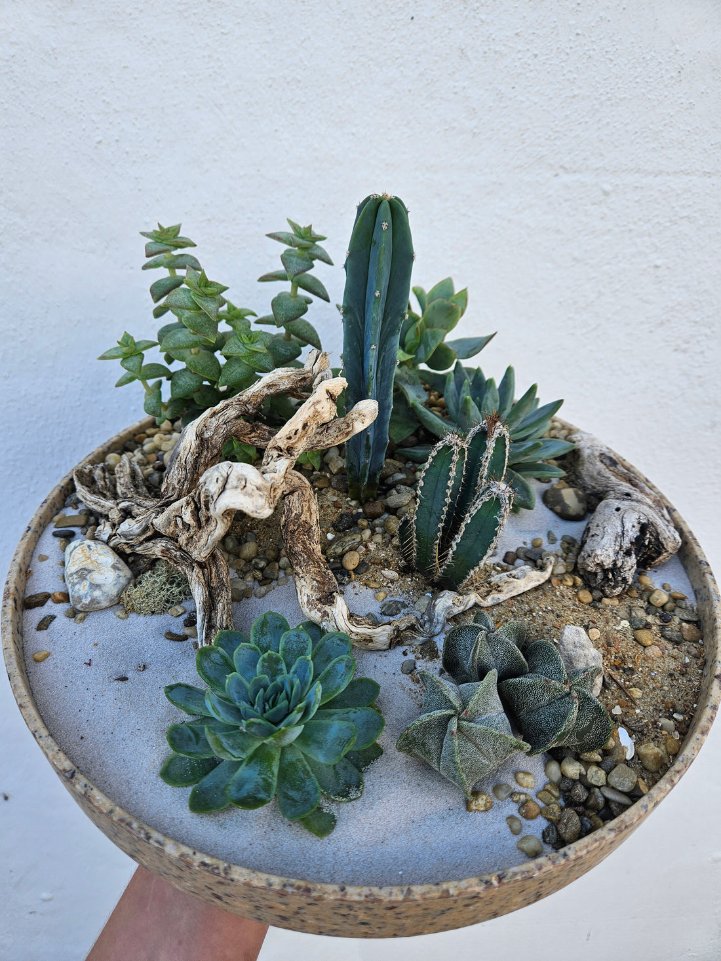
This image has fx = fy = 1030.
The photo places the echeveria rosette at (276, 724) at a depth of 39 cm.
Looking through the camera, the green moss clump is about 47 cm away.
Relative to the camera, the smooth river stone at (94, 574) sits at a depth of 47 cm.
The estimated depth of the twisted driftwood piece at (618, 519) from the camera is 49 cm.
